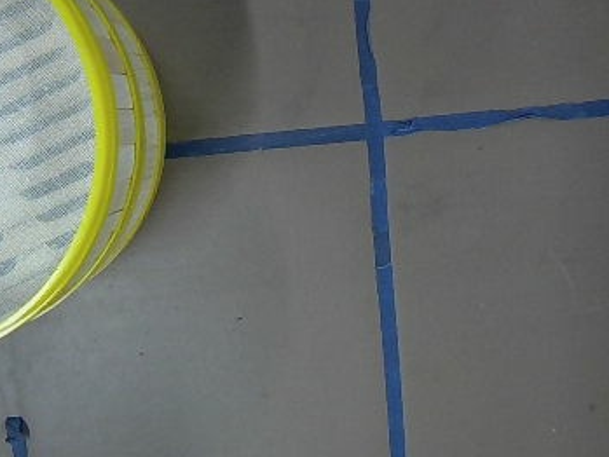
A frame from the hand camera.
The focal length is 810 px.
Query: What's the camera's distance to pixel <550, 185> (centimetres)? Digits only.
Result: 49.0
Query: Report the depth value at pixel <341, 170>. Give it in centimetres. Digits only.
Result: 49.2
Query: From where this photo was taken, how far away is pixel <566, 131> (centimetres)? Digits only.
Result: 48.5
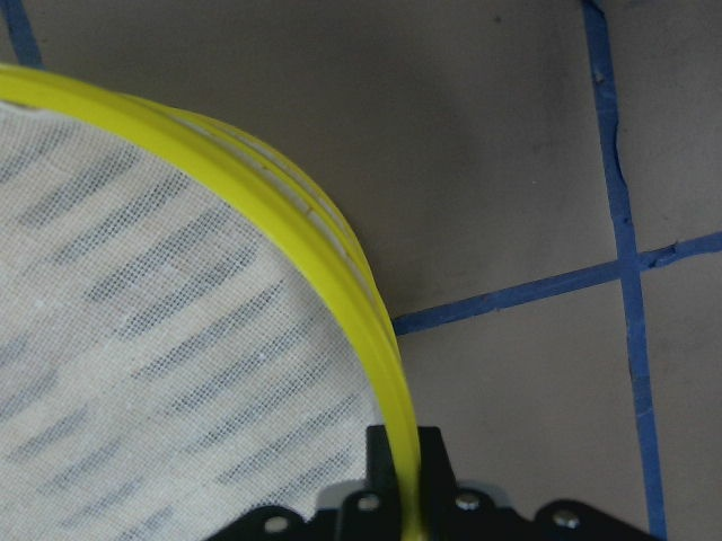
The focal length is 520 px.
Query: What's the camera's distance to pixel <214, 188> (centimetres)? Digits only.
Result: 11.7
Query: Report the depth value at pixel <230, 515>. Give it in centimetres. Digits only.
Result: 17.4
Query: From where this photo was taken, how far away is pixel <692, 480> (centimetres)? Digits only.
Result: 29.4
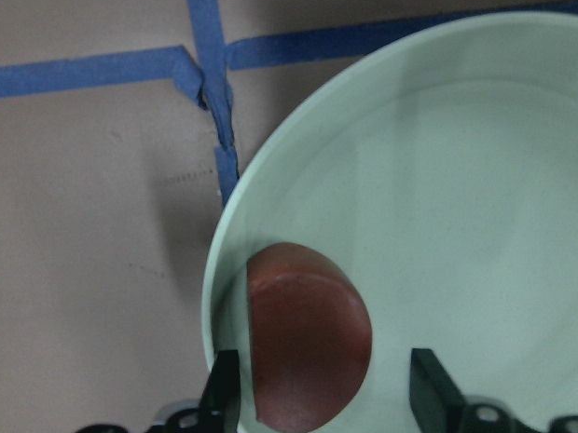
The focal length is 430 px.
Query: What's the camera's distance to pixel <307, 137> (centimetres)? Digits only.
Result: 13.9
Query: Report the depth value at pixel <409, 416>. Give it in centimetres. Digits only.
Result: 19.3
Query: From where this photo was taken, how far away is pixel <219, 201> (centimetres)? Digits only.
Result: 16.3
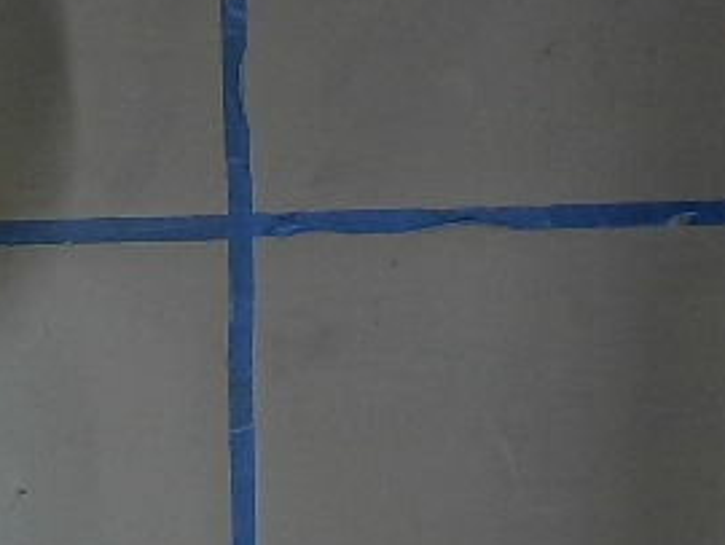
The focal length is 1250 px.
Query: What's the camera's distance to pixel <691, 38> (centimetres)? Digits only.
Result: 52.5
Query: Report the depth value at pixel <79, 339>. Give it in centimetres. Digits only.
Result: 50.2
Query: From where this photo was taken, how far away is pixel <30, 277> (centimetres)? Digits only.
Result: 49.7
